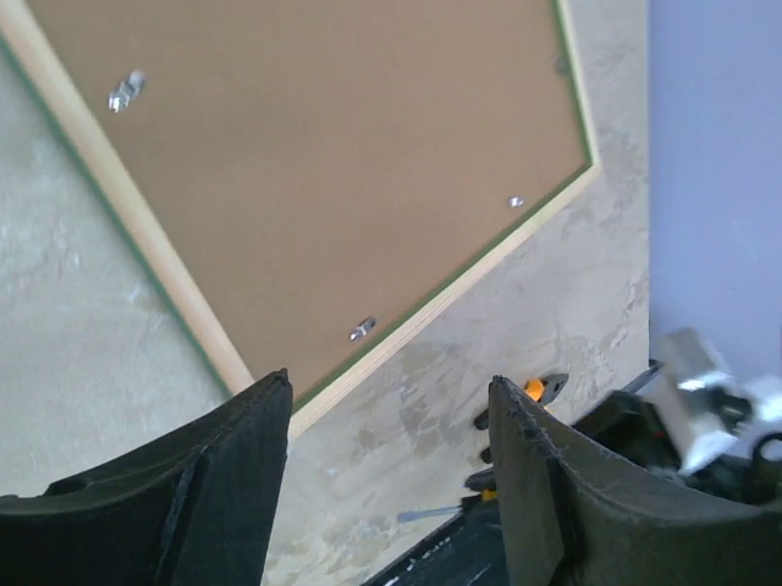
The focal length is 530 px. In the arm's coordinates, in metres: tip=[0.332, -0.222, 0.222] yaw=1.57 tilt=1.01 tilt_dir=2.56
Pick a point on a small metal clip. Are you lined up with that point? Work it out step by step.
Small metal clip: pixel (131, 84)
Where the gripper would land, going straight down: (171, 323)
Offset right in the image ≈ -0.022 m
Offset up in the image ≈ 0.125 m
Image right, in the arm's axes = (cos(yaw), sin(yaw)) = (cos(1.57), sin(1.57)) = (0.001, 1.000)
Image up, in the arm's axes = (-sin(yaw), cos(yaw)) = (-1.000, 0.001)
Move = offset right * image right + offset up * image up = -0.022 * (0.001, 1.000) + 0.125 * (-1.000, 0.001) = (-0.125, -0.022) m
Target = tip + move = (0.332, -0.222) + (-0.125, -0.022) = (0.207, -0.244) m
Length of the move = sqrt((-0.125)^2 + (-0.022)^2) = 0.127 m
Lined up (within 0.02 m)? 0.127 >= 0.02, so no
